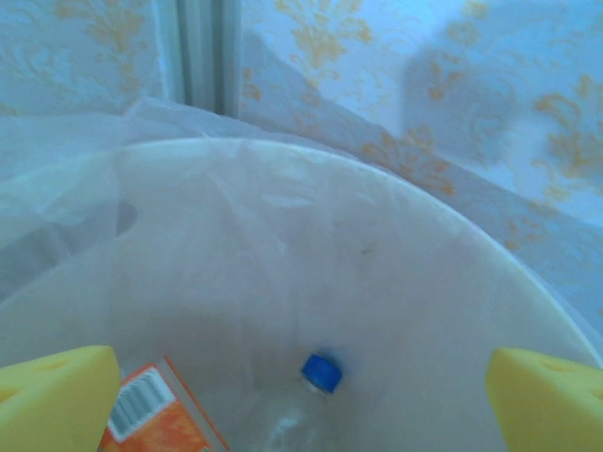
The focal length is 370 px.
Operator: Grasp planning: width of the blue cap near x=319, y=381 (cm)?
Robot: 2.8 centimeters
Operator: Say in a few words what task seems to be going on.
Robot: Putting trash in a bin
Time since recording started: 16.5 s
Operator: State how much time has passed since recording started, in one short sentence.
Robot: 16.5 seconds have passed since recording started.
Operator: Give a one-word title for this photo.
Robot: Trash
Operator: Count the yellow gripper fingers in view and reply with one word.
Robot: Two
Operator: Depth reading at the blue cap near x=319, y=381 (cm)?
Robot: Somewhere near 27.3 centimeters.
